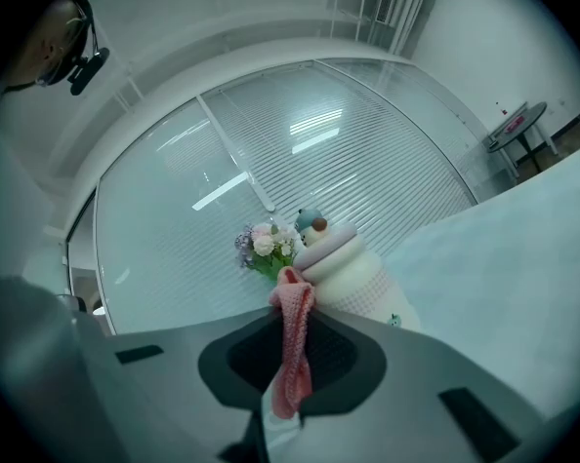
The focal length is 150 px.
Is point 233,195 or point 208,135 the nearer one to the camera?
point 233,195

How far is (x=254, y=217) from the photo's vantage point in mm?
546

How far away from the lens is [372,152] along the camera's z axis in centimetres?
60.5

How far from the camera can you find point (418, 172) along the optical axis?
0.57m

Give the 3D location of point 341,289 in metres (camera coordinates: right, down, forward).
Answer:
(0.036, 0.042, 0.096)

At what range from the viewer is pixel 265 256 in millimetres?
341

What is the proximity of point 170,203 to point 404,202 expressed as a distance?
105.8 centimetres

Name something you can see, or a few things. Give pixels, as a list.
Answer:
- pink knitted cloth [291,350]

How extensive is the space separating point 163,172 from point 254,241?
2.432 ft

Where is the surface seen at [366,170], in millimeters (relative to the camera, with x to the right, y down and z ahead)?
(339, -275, 580)

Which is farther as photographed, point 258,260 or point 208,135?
point 208,135

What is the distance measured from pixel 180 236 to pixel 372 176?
2.822ft

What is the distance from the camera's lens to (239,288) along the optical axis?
0.49m

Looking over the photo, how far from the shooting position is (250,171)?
0.59 metres

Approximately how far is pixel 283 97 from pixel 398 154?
0.76m

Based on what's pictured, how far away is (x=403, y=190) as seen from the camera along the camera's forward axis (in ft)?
1.80

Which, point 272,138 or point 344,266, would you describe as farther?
point 272,138

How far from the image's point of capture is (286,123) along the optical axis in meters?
0.67
